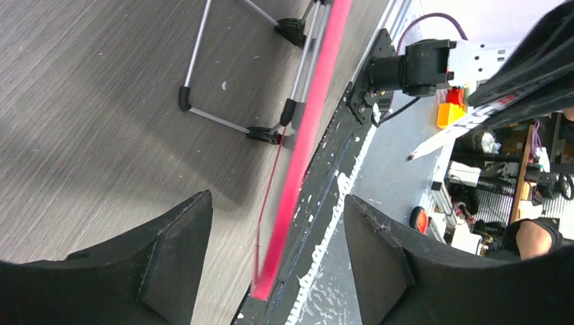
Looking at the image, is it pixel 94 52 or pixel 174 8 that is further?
pixel 174 8

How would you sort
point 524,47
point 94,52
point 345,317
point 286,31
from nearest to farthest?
1. point 524,47
2. point 94,52
3. point 286,31
4. point 345,317

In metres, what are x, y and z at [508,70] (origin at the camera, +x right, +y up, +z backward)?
(0.143, 0.060, -0.199)

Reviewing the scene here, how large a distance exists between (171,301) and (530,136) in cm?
348.6

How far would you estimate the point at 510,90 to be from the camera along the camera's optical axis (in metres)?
0.183

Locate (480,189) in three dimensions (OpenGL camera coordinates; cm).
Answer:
(220.0, -31.1, -351.5)

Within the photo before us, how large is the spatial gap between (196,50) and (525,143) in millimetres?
3302

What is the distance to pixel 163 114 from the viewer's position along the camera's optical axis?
311 millimetres

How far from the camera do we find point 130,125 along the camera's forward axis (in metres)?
0.288

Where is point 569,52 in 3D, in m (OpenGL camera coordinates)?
(0.147, 0.057, -0.161)

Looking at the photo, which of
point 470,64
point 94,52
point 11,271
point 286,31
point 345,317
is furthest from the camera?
point 345,317

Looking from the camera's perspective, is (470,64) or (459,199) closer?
(470,64)

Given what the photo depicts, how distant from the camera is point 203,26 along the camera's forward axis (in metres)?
0.331

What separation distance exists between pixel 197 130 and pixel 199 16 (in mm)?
122

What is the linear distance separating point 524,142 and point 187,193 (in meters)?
3.368

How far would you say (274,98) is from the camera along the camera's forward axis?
1.380 ft

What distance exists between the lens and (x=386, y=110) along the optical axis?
0.649 m

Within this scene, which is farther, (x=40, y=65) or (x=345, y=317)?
(x=345, y=317)

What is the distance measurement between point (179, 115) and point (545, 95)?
301 millimetres

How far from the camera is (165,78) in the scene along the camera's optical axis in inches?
12.15

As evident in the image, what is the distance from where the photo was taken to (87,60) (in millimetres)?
257

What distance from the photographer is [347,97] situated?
54.8 cm

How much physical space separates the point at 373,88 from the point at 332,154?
162mm
